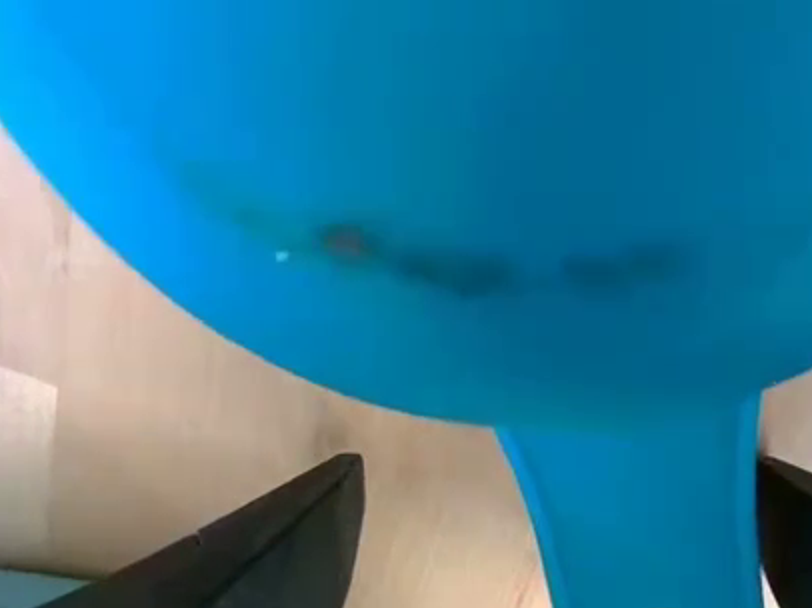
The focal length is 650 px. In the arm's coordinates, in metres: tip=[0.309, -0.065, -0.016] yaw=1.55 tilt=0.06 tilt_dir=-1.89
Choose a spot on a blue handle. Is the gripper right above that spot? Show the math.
Blue handle: at (637, 493)
Where the gripper would land: (553, 480)
Offset right in the picture ≈ 0.012 m
Offset up in the picture ≈ 0.005 m
Picture right, in the arm's axes = (cos(yaw), sin(yaw)) = (cos(1.55), sin(1.55)) = (0.021, 1.000)
Picture up, in the arm's axes = (-sin(yaw), cos(yaw)) = (-1.000, 0.021)
Move = offset right * picture right + offset up * picture up = 0.012 * (0.021, 1.000) + 0.005 * (-1.000, 0.021) = (-0.005, 0.012) m
New position = tip + move = (0.309, -0.065) + (-0.005, 0.012) = (0.304, -0.053) m
Length of the move = sqrt((-0.005)^2 + 0.012^2) = 0.013 m
Lined up (within 0.02 m)? 0.013 < 0.02, so yes
